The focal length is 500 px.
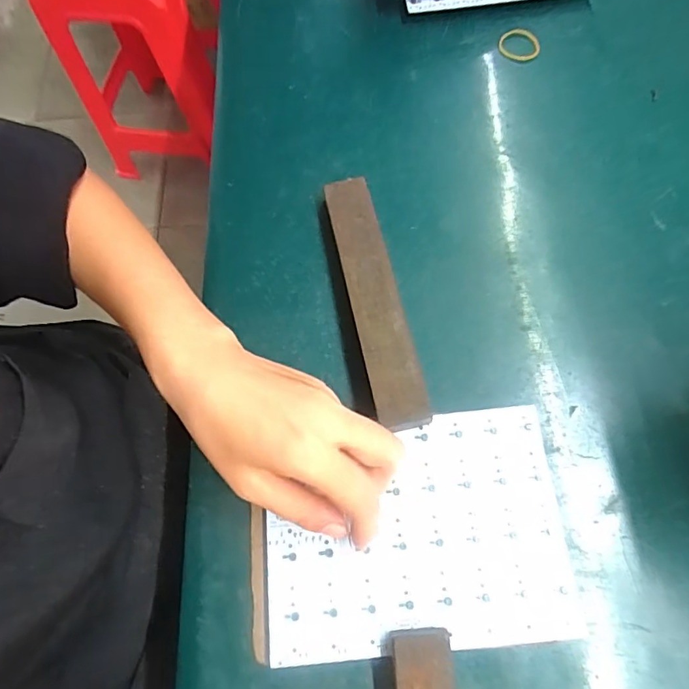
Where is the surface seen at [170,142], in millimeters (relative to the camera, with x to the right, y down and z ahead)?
(-396, -460, 1138)

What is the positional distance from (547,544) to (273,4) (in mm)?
507

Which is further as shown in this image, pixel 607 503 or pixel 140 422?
pixel 140 422

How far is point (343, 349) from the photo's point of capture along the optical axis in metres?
0.342

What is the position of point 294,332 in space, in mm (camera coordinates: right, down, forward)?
(-35, -8, 349)

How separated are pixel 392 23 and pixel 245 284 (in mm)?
285

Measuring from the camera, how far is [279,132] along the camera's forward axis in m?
0.414

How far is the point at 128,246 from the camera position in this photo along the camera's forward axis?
0.313m

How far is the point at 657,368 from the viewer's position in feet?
1.061

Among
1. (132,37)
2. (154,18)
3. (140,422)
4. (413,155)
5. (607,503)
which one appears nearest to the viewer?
(607,503)

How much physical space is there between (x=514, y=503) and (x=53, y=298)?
0.310 metres

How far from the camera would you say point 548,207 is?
37.3cm

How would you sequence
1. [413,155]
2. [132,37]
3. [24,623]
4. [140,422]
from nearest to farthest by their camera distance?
[24,623] → [413,155] → [140,422] → [132,37]

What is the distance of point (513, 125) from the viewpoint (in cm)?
40.4

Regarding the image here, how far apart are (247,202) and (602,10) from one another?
1.165 feet

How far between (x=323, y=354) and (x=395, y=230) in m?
0.113

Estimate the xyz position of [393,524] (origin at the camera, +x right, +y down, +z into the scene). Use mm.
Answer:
(29, 105, 289)

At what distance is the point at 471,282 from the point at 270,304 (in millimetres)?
145

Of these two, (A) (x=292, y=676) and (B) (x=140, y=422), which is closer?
(A) (x=292, y=676)

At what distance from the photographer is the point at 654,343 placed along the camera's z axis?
33.0cm

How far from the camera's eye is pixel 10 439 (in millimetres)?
266

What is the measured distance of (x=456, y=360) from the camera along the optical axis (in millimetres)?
334
